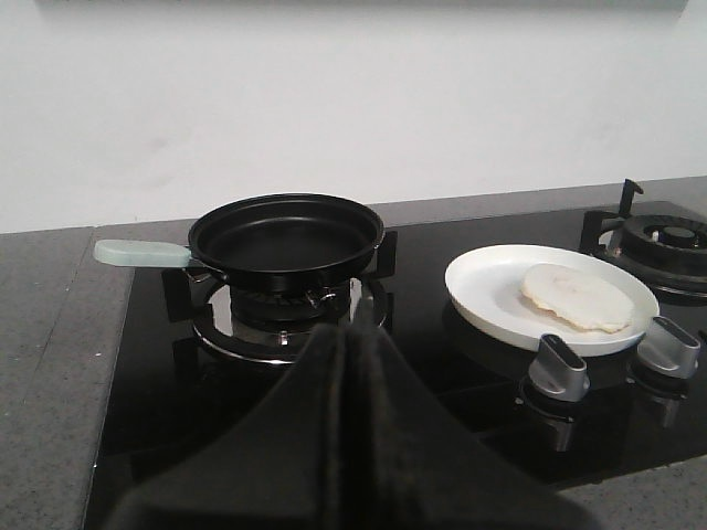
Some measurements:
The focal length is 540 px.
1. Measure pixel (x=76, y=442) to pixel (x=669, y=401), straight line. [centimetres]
41.8 centimetres.
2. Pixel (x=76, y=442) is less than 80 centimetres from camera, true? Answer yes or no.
Yes.
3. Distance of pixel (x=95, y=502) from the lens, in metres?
0.315 metres.
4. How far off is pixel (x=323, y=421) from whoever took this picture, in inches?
3.2 inches.
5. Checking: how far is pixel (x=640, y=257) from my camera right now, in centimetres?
59.6 centimetres.
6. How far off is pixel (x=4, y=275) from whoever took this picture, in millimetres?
574 millimetres.
